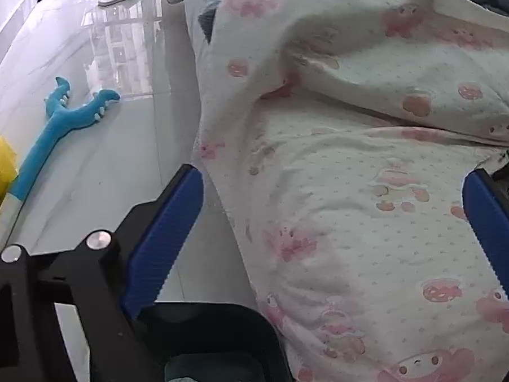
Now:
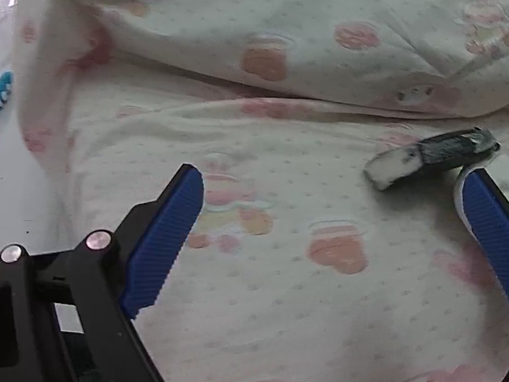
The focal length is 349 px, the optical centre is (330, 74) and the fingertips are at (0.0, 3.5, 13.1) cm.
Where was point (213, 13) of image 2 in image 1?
[385, 72]
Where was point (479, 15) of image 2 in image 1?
out of view
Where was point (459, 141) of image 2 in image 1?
out of view
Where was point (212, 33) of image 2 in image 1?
[387, 85]
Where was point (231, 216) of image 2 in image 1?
[407, 192]
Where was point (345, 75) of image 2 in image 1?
[462, 115]
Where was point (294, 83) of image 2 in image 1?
[432, 119]
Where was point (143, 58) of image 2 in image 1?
[324, 96]
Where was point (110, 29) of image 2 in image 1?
[307, 74]
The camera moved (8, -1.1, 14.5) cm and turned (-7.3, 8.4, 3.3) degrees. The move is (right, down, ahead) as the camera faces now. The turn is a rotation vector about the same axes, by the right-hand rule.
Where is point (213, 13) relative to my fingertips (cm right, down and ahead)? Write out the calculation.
Match in image 1: (385, 72)
Lens distortion: small
With the camera's turn undone = (385, 72) rotated by (7.3, -8.4, -3.3) degrees = (332, 26)
Shift in x = 332 − 213 = 119 px
Pixels from centre = 332 − 330 = 2 px
Depth = (focal length × move right − pixels from centre × move ahead) / shift = (349 × 8 − 2 × 14.5) / 119 = (2792 − 29) / 119 = 2763 / 119 = 23.2 cm
Right of the camera ≈ -8.2 cm
Down from the camera ≈ -4.3 cm
Offset = (right, down, depth) − fingertips = (-8.2, -4.3, 23.2) − (0.0, 3.5, 13.1) = (-8.2, -7.8, 10.1) cm
Between the fingers? no
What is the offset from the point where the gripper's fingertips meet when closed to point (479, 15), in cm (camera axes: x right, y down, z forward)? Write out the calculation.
Match in image 1: out of view, so can't triangulate
Depth by eye ≈ 25.3 cm
Right of the camera ≈ 11.6 cm
Down from the camera ≈ -4.6 cm
Offset = (right, down, depth) − fingertips = (11.6, -4.6, 25.3) − (0.0, 3.5, 13.1) = (11.6, -8.1, 12.2) cm
Between the fingers? no
